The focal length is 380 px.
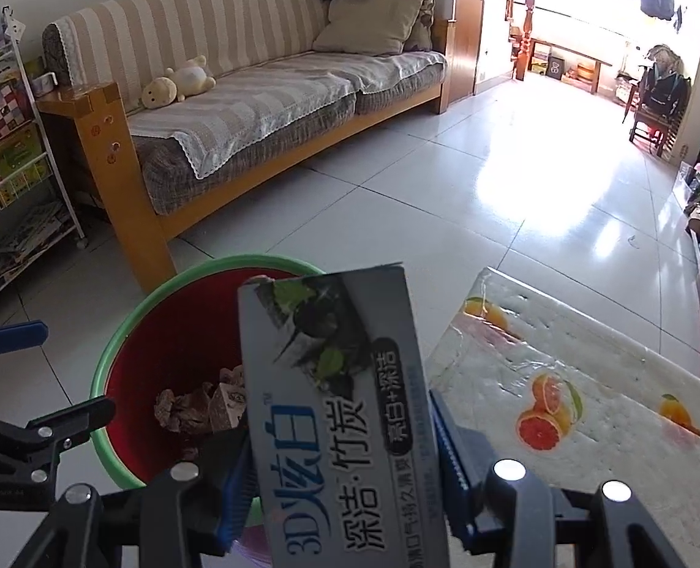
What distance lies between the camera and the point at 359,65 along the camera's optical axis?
138.2cm

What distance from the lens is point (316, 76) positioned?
47.36 inches

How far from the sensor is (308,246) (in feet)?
3.639

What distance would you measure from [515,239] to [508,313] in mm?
923

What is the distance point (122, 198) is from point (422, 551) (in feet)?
3.062

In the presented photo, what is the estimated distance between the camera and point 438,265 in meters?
1.060

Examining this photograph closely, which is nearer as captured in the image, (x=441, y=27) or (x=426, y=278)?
(x=426, y=278)

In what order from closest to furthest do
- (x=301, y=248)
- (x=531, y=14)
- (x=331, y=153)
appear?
(x=301, y=248) < (x=331, y=153) < (x=531, y=14)

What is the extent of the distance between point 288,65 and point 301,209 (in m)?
0.683

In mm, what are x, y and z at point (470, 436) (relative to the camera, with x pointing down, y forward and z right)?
(40, 91, 32)

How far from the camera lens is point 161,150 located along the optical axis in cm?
79.3

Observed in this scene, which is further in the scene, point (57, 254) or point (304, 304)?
point (57, 254)

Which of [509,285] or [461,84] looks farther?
[461,84]

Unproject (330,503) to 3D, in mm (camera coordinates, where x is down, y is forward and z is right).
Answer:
(52, 79, -5)

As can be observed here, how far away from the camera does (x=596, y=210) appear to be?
4.414 feet

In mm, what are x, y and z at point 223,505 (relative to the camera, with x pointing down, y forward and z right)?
(46, 65, -26)

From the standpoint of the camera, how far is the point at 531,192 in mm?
1404

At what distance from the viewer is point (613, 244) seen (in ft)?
3.875

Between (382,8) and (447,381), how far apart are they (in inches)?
73.88

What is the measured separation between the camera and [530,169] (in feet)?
5.141

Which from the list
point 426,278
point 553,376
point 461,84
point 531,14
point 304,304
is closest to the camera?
point 304,304

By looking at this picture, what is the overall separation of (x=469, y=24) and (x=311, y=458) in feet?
8.510

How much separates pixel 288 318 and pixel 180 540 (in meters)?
0.064
